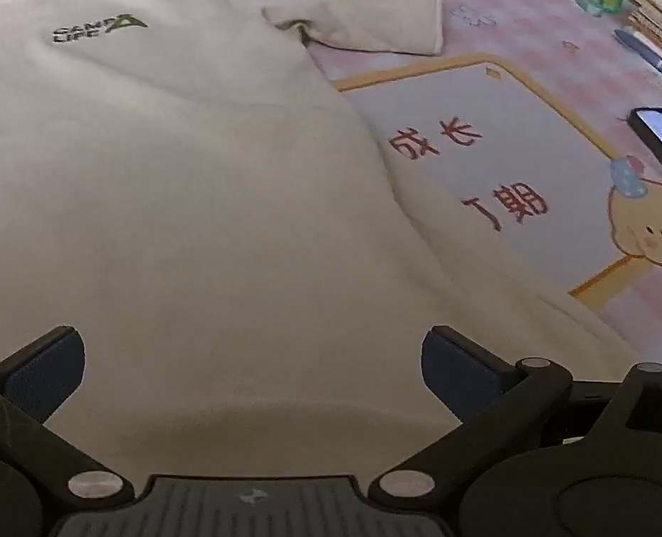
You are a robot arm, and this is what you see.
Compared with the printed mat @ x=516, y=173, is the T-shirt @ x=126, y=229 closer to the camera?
yes
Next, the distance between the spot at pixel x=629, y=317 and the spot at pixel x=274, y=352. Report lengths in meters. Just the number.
0.176
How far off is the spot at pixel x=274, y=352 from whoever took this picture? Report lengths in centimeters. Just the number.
20.9
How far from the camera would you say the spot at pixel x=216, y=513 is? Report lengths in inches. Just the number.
2.1
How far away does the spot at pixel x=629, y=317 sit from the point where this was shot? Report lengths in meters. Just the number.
0.238
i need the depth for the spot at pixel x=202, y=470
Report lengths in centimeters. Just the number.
17.6
